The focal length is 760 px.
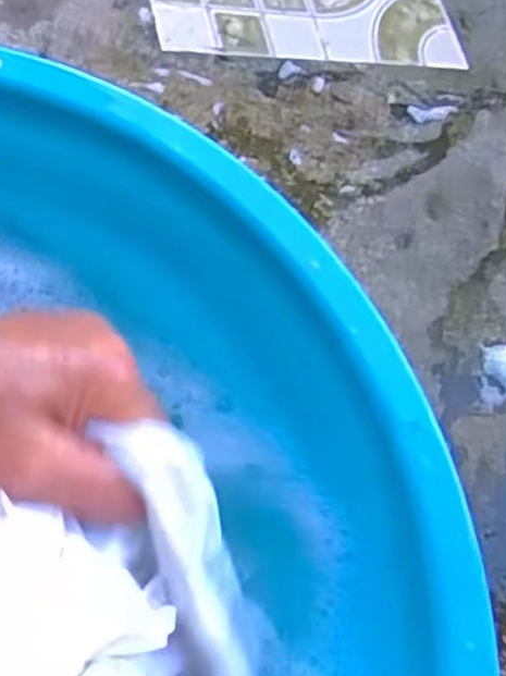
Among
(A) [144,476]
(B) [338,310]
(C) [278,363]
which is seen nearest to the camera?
(A) [144,476]

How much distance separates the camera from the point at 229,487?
1.178 feet

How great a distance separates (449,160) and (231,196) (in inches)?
14.97

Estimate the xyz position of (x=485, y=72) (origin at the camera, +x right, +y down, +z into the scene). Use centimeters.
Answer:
(21.5, -24.5, 70.5)

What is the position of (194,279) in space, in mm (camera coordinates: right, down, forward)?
(-28, -28, 355)

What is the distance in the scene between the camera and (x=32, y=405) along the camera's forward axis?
0.26 metres

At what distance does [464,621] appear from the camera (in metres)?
0.27

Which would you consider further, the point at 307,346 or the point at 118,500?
the point at 307,346

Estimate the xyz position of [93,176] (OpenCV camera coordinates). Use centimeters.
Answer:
(-7.4, -7.4, 34.5)

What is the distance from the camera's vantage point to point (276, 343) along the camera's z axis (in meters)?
0.33

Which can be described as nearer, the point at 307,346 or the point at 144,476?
the point at 144,476

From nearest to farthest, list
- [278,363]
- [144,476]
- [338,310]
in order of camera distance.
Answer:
[144,476]
[338,310]
[278,363]

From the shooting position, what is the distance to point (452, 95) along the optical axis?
2.231 feet

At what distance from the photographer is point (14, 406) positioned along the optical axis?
25.6 cm

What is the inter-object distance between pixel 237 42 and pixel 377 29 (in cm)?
14.4

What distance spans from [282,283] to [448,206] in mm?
336

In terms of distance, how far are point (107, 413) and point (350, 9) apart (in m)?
0.54

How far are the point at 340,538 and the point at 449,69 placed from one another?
0.52 meters

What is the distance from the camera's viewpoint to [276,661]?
1.078ft

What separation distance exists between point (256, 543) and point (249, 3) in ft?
1.55

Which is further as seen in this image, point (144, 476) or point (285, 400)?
point (285, 400)

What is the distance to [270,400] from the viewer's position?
13.55 inches

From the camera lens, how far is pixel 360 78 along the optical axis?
25.52 inches
